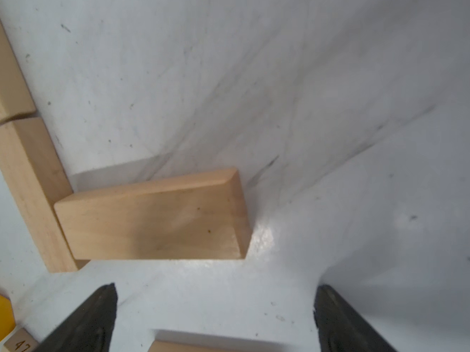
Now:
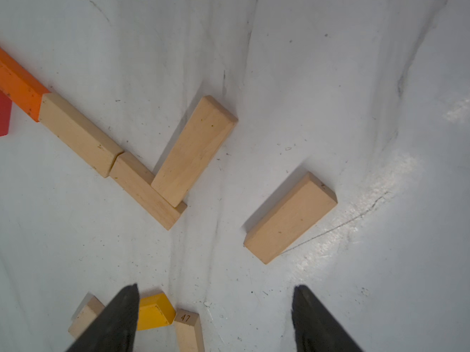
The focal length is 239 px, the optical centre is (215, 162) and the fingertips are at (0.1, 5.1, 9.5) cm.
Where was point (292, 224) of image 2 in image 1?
out of view
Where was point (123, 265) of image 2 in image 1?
out of view
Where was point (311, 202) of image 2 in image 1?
out of view
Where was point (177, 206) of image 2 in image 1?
[78, 260]
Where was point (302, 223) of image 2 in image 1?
out of view
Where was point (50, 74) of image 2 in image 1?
out of view
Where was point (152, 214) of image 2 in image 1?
[33, 237]
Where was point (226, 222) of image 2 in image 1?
[135, 310]
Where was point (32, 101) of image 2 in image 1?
out of view
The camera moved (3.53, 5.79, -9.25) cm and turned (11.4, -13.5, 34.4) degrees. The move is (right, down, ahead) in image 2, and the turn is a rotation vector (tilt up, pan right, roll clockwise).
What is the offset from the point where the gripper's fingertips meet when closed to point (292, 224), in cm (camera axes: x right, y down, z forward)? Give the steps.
Same point in image 1: out of view, so can't triangulate
Depth ≈ 17.5 cm
Right of the camera ≈ 5.6 cm
Down from the camera ≈ 4.2 cm
From the fingertips = (right, down, depth) − fingertips = (5.6, 4.2, 17.5) − (0.1, 5.1, 9.5) = (5.5, -0.9, 8.0) cm
Between the fingers? no
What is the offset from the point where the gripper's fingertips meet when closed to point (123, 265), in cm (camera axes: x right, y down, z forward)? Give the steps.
Same point in image 1: out of view, so can't triangulate
Depth ≈ 28.2 cm
Right of the camera ≈ -10.9 cm
Down from the camera ≈ 11.3 cm
From the fingertips = (right, down, depth) − fingertips = (-10.9, 11.3, 28.2) − (0.1, 5.1, 9.5) = (-11.0, 6.2, 18.7) cm
Between the fingers? no
